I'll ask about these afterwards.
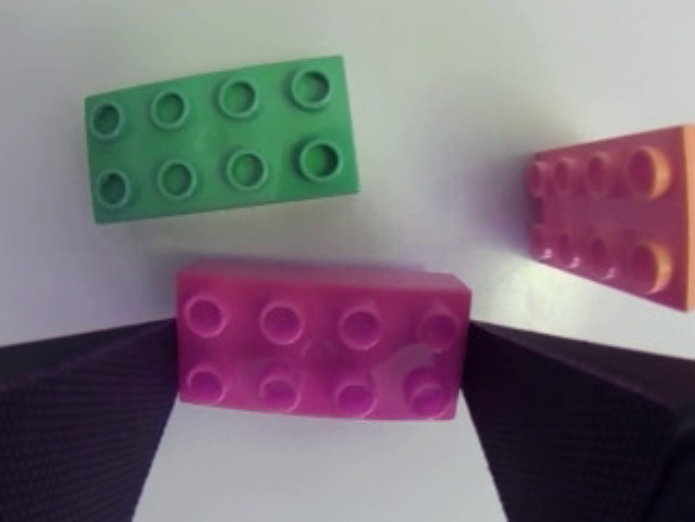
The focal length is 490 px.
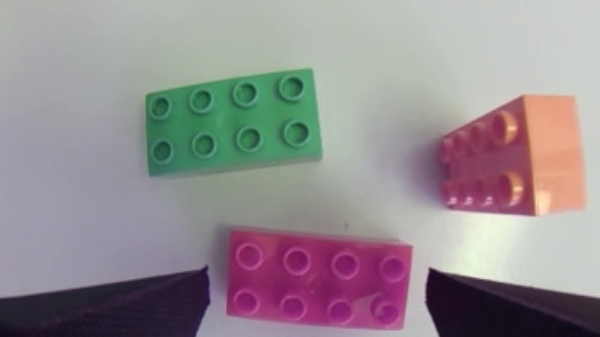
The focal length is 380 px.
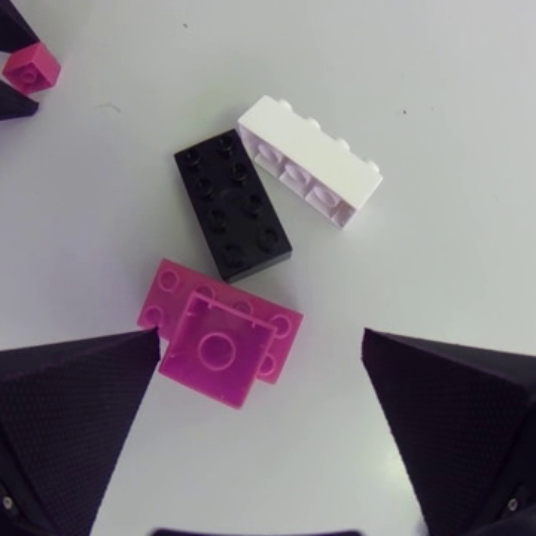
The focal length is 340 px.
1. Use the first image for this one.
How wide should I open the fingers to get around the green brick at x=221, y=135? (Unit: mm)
31 millimetres
